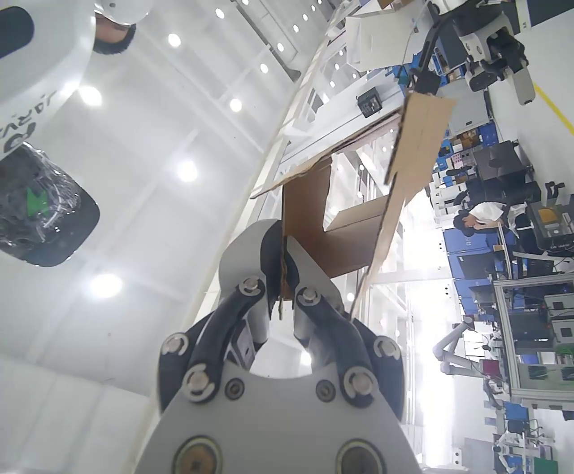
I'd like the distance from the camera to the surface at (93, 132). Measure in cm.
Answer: It's roughly 472.7 centimetres from the lens.
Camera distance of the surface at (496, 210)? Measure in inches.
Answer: Roughly 95.1 inches from the viewpoint.
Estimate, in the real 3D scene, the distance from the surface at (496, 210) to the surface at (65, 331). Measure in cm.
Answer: Roughly 789.2 centimetres in a straight line.
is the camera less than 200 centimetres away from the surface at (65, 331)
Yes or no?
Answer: no
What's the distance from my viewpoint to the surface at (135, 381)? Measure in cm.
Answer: Around 506.6 centimetres.
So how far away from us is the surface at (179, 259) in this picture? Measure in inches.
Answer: The depth is 226.5 inches.
